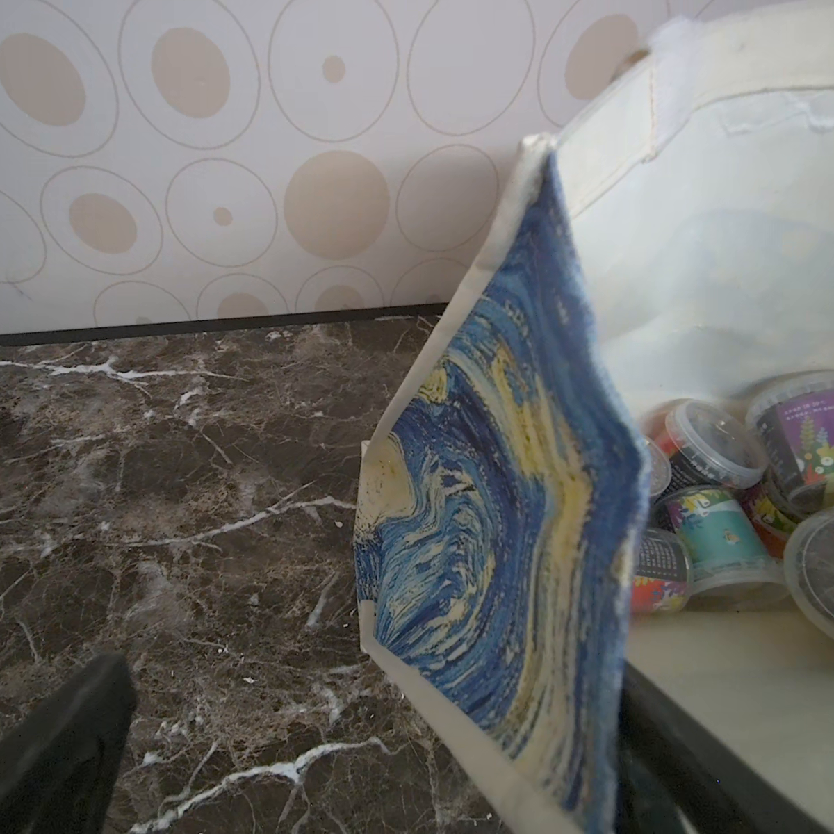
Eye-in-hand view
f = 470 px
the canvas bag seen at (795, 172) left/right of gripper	right
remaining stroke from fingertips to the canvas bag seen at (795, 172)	0.19 metres
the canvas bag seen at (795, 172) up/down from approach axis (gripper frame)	up 0.08 metres
